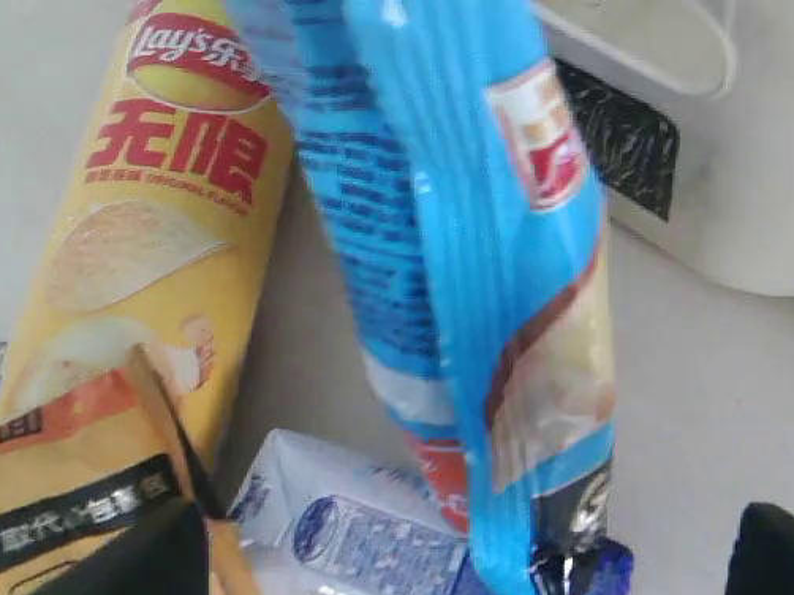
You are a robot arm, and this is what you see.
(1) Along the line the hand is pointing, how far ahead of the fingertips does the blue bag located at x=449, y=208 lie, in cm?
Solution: 1.1
